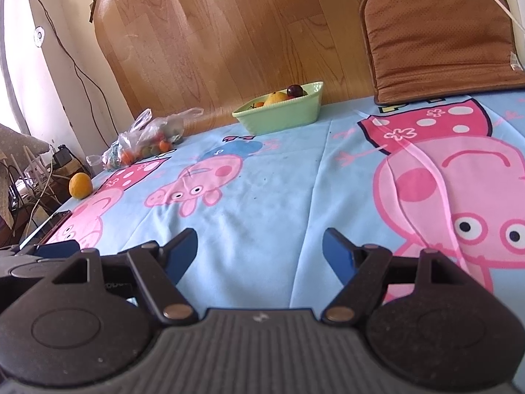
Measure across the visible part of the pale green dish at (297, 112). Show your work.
Actual size ~ 15.0 cm
Edges: (238, 121), (320, 100)
Size in the image = sqrt((320 - 238)**2 + (121 - 100)**2) = 85 px
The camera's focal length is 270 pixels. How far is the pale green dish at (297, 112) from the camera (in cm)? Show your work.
Depth = focal length * actual size / size in the image = 270 * 15.0 / 85 = 47.6 cm
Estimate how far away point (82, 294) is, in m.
0.055
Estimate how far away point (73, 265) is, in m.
0.069
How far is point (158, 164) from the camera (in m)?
0.549
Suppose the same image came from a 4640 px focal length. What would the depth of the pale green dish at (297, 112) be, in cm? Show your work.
Depth = focal length * actual size / size in the image = 4640 * 15.0 / 85 = 818.8 cm
